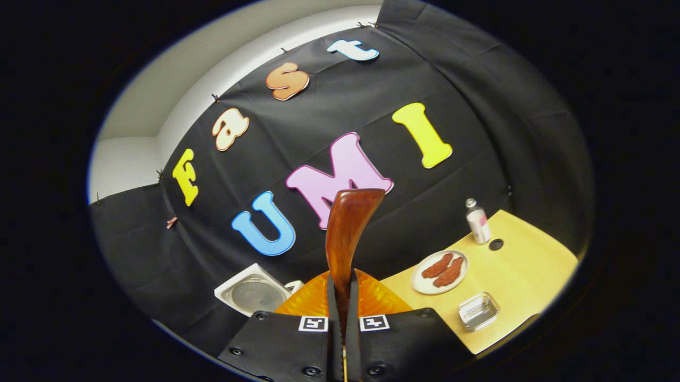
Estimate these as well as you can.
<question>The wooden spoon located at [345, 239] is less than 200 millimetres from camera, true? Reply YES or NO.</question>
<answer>YES</answer>
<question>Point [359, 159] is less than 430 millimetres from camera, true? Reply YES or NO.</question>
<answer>NO</answer>
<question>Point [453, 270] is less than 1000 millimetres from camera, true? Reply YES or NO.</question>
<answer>YES</answer>
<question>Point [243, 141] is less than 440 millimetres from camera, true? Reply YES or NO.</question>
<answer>NO</answer>
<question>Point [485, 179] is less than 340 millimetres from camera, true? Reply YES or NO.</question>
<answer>NO</answer>
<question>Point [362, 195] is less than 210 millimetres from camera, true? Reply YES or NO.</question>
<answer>YES</answer>
